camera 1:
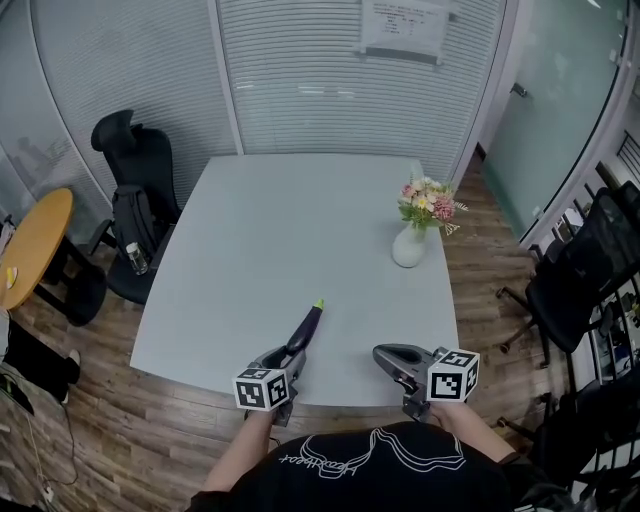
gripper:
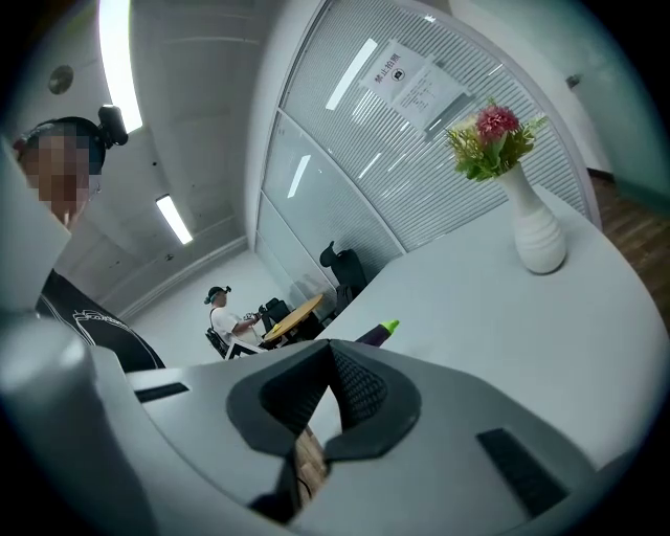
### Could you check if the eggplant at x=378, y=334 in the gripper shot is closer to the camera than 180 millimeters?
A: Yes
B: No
B

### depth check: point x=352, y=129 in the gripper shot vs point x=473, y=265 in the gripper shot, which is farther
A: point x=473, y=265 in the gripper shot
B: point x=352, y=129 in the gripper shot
B

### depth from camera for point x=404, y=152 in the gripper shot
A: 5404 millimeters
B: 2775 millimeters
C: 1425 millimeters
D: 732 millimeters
D

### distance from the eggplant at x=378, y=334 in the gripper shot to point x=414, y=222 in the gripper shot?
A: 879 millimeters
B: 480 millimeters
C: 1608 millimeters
A

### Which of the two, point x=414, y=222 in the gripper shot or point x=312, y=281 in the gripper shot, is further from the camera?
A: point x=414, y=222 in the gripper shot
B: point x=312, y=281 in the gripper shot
B

